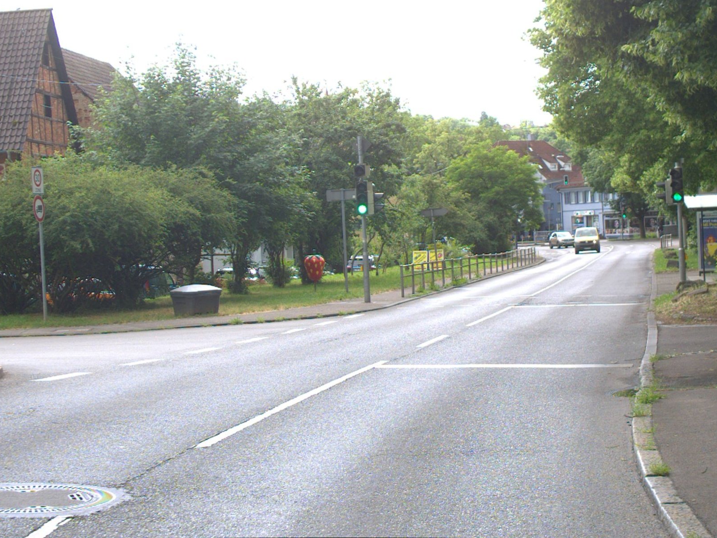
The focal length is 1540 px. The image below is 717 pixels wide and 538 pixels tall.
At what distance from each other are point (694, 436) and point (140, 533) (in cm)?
504

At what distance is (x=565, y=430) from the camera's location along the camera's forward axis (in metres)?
13.2

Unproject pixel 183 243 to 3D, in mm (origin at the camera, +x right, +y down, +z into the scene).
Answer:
(-4586, -678, 40243)

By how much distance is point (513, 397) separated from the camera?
1602 cm

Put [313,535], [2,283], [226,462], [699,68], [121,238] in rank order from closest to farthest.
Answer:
[313,535] < [226,462] < [699,68] < [121,238] < [2,283]

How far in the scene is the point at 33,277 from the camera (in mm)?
36575

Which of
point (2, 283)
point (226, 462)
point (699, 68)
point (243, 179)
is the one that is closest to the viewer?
point (226, 462)

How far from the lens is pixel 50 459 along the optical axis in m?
11.1

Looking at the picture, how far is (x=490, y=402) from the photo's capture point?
15.5 m

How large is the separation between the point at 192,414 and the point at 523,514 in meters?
5.91

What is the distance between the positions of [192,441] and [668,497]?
4585mm

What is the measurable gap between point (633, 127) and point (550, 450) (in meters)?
31.7

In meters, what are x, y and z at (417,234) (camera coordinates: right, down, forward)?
(2.60, -1.51, 67.83)

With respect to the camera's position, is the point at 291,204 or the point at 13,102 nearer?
the point at 291,204

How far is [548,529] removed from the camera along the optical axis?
8.49m

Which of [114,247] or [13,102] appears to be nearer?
[114,247]

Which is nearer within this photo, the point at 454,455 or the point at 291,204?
the point at 454,455

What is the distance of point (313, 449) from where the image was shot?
11732 millimetres

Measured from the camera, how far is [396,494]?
9.60 m

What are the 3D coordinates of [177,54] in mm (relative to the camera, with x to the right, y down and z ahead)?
(-5406, -6380, 45838)

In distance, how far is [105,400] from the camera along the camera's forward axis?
15.9 metres

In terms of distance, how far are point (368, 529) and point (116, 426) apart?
5.42 meters

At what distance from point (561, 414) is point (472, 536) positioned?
636cm
